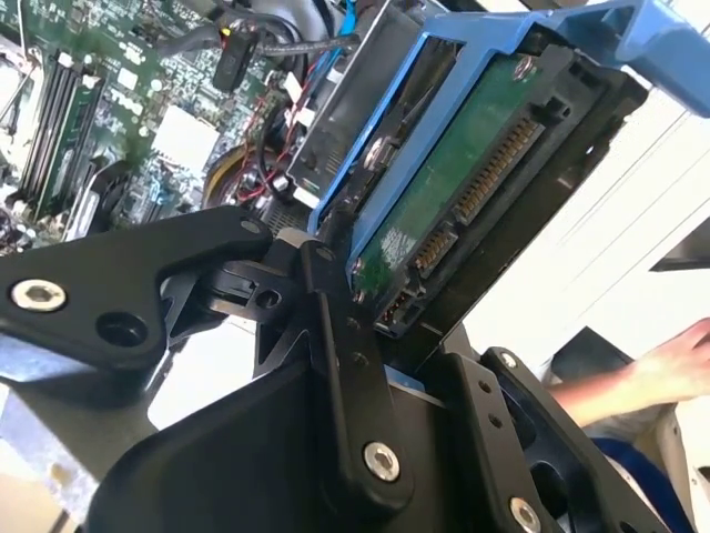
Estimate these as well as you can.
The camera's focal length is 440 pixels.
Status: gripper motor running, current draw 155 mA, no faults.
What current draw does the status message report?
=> 155 mA
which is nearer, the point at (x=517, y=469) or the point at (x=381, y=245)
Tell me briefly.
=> The point at (x=517, y=469) is closest.
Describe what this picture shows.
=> A black gripper is at a hard drive in a blue holder, with the inside of an open computer behind it and a person's arm off to the right.
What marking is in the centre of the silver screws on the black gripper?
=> A hex-shaped socket
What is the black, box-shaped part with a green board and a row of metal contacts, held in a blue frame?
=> It is a computer hard drive in a blue plastic caddy.
